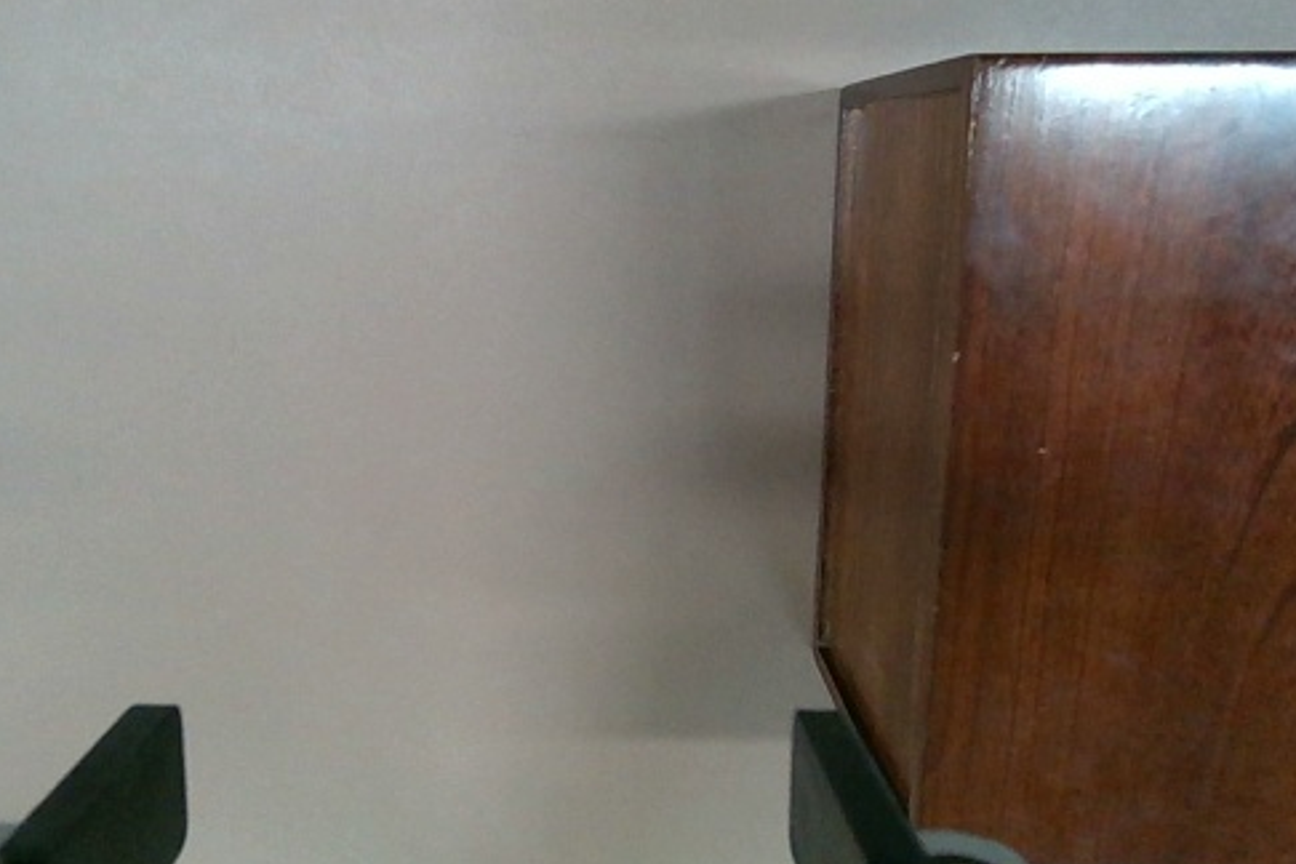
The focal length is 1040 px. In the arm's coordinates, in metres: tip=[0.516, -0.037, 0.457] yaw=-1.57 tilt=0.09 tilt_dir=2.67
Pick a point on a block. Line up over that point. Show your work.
Block: at (1110, 574)
Going straight down, the gripper lands at: (567, 347)
Offset right in the image ≈ 0.225 m
Offset up in the image ≈ -0.066 m
Image right, in the arm's axes = (cos(yaw), sin(yaw)) = (cos(-1.57), sin(-1.57)) = (0.001, -1.000)
Image up, in the arm's axes = (-sin(yaw), cos(yaw)) = (1.000, 0.001)
Move = offset right × image right + offset up × image up = 0.225 × (0.001, -1.000) + (-0.066) × (1.000, 0.001) = (-0.066, -0.225) m
New position = tip + move = (0.516, -0.037) + (-0.066, -0.225) = (0.450, -0.262) m
Distance to move = √((-0.066)² + (-0.225)²) = 0.234 m
Already lined up (within 0.02 m)? 0.234 ≥ 0.02, so no
